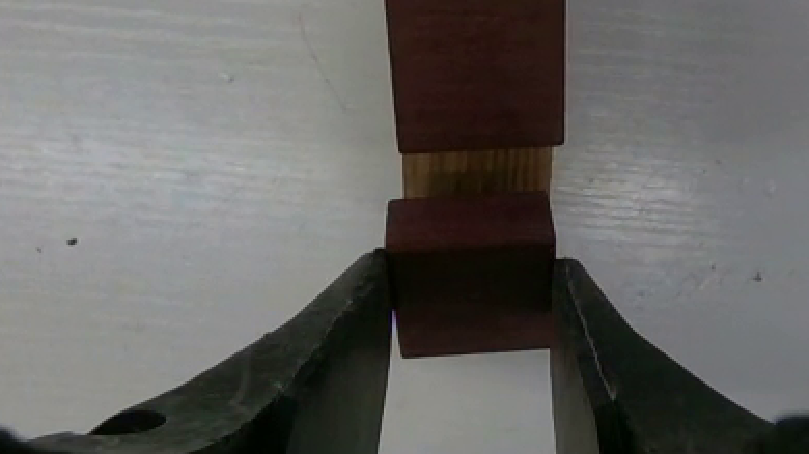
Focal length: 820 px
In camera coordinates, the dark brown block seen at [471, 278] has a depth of 6 inches.
